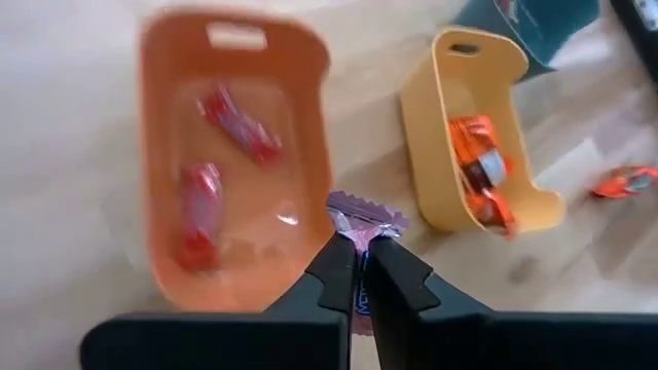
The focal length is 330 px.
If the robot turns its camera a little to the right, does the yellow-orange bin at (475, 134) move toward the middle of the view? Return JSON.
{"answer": "yes"}

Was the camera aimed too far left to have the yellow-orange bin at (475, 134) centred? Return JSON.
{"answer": "yes"}

